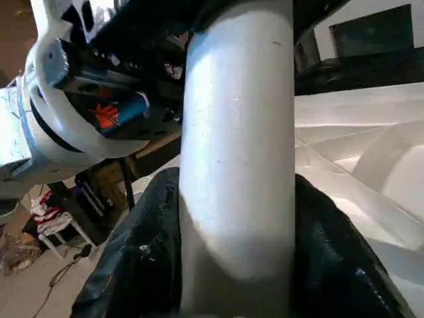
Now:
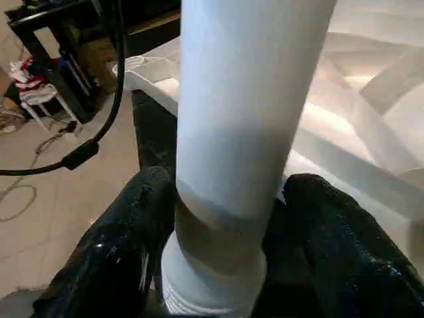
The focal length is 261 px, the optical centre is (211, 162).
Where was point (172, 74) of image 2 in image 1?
hidden
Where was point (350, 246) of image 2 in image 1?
on the gripper
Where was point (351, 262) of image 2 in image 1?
on the gripper
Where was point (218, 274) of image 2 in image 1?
out of view
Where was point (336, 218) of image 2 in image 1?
on the gripper
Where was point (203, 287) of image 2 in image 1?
out of view
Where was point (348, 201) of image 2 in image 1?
on the gripper
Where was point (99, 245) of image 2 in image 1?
on the gripper
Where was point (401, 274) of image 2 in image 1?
on the gripper
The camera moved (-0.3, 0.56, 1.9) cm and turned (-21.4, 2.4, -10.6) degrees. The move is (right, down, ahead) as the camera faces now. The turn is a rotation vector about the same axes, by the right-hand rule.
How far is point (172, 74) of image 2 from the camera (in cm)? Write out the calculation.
In image 1: hidden, so can't triangulate
Depth ≈ 42.9 cm
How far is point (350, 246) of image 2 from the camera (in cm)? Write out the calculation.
In image 1: it moves with the camera, so can't triangulate
Depth ≈ 6.5 cm
